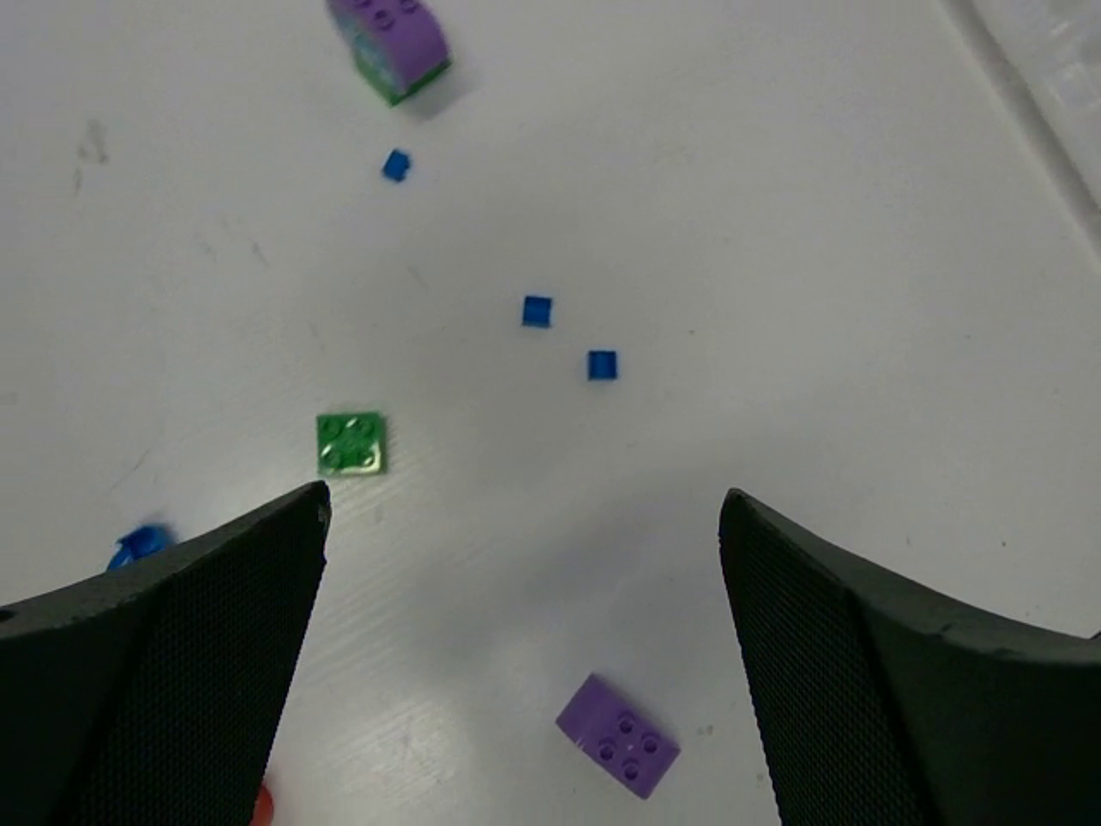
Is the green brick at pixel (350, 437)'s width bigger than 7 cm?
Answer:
No.
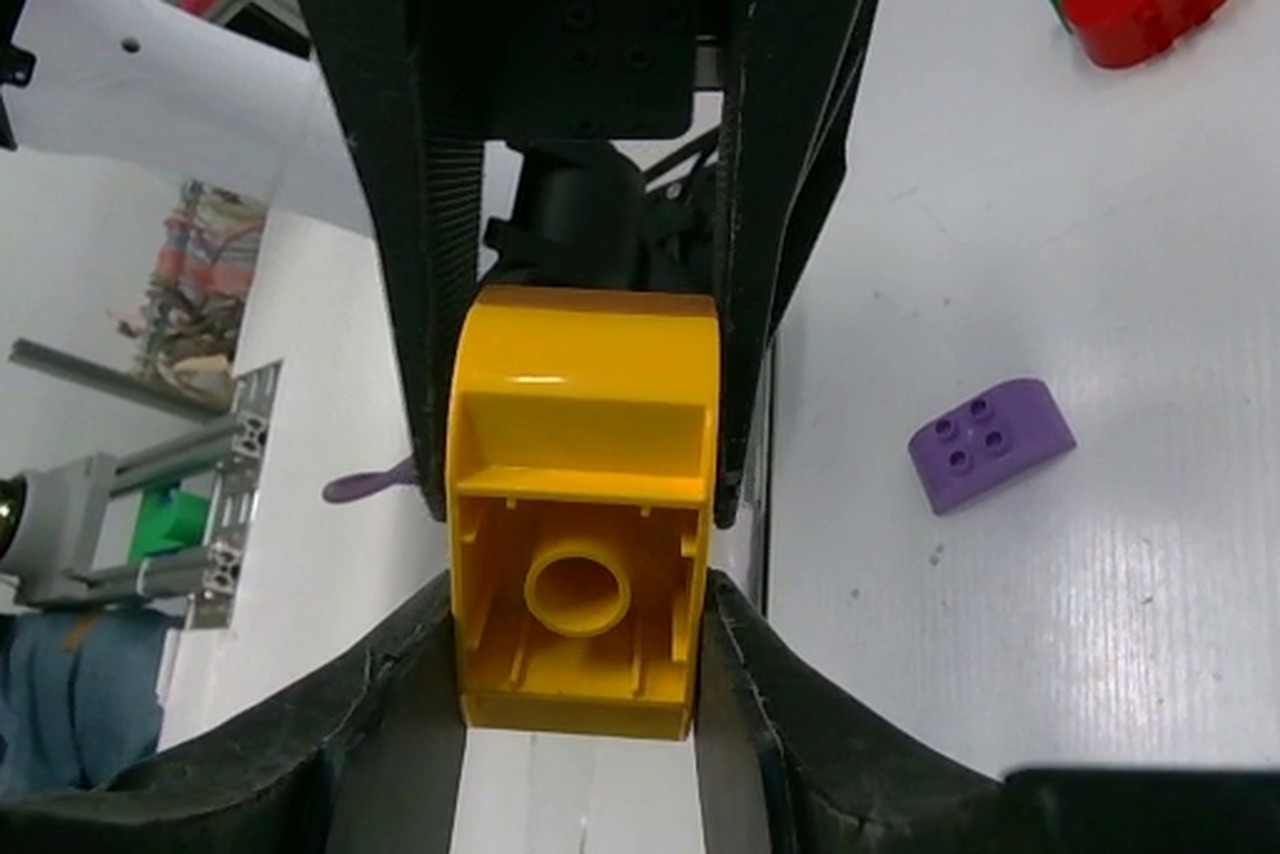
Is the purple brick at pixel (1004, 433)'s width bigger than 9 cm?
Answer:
No.
